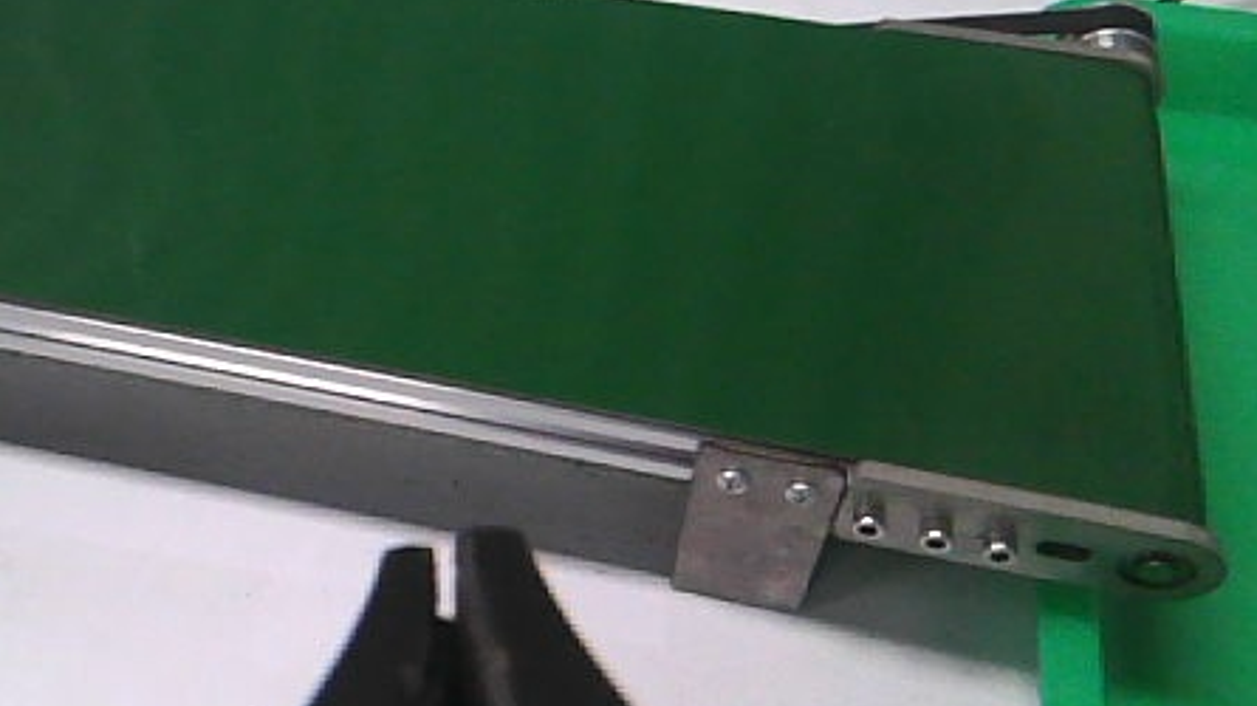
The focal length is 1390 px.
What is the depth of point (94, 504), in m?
0.382
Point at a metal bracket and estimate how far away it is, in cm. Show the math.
Position in the image: (761, 504)
Edge pixels: (687, 511), (826, 540)
Span in pixels = √((826 - 687)² + (540 - 511)²) = 142 px
Real span ≈ 3.2 cm
Depth = focal length · real span / span in pixels = 1390 · 3.2 / 142 = 31.3 cm
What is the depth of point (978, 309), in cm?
33.7
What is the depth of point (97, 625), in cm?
36.0
